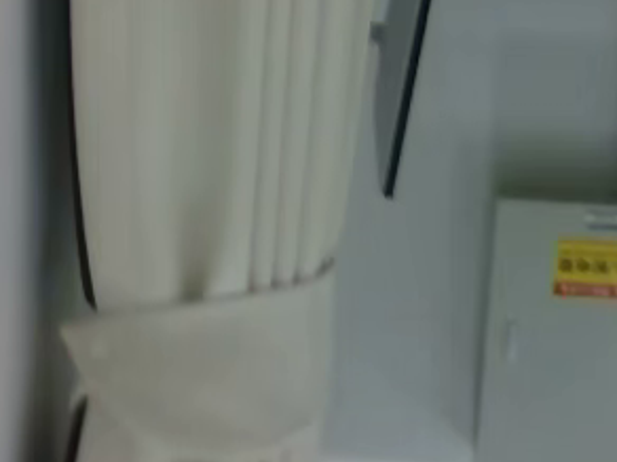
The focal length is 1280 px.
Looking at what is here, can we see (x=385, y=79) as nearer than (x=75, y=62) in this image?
No

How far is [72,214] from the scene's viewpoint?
764 mm

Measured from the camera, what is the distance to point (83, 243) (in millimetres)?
707

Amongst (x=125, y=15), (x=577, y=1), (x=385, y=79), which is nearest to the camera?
(x=125, y=15)

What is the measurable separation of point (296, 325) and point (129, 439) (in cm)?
11.2

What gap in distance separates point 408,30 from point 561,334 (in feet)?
4.968

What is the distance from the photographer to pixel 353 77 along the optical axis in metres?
0.734

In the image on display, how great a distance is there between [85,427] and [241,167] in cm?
17.4

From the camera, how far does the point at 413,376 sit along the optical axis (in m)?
2.997

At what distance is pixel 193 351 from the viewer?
72.3cm

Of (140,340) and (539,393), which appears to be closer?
(140,340)

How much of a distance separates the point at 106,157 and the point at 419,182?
2261 millimetres

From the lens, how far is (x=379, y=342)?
299.5 cm

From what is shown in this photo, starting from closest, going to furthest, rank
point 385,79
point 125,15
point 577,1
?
point 125,15 < point 385,79 < point 577,1

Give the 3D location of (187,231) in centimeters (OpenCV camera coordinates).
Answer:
(-6.5, 0.0, 70.4)

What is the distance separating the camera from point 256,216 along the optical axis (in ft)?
2.337

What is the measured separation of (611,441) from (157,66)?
2444mm

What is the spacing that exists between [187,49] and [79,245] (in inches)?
4.96

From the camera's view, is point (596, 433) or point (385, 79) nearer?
point (385, 79)

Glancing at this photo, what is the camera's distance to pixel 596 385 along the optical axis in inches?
113.83

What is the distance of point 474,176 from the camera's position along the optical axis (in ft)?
9.501

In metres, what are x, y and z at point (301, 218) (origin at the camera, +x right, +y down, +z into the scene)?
(-0.004, -0.007, 0.734)

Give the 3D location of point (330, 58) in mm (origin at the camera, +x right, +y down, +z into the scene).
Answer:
(12, -97, 715)
